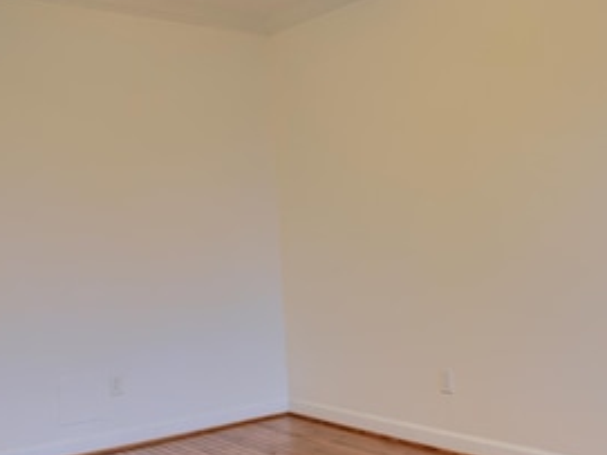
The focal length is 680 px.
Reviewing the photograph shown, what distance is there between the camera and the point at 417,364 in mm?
3917

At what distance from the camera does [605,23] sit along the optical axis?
328 cm

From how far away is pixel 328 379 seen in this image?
4.44 meters

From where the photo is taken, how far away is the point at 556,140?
134 inches

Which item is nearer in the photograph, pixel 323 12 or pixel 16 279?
pixel 16 279

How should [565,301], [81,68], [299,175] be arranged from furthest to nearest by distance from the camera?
[299,175], [81,68], [565,301]

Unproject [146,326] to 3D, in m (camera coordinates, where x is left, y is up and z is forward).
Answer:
(0.97, -0.61, 4.05)

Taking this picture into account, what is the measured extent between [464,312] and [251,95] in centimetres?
214

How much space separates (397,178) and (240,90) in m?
1.35

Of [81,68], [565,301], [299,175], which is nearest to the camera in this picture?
[565,301]

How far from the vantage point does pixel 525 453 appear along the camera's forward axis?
3431 millimetres

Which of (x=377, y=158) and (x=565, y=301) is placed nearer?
(x=565, y=301)

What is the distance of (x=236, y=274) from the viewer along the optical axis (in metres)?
4.55

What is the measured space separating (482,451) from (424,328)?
72 centimetres

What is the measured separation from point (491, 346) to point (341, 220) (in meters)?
1.26

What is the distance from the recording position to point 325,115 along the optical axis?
14.9 feet

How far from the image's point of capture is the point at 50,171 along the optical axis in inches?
148

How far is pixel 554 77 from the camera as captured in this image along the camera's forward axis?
3.44 m

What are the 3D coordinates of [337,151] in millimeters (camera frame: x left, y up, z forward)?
(-194, 462, 4453)

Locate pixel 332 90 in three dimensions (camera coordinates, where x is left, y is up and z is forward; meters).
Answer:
(-0.16, 0.84, 4.50)

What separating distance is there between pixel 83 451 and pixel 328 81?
2731mm

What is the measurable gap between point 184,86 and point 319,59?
88cm
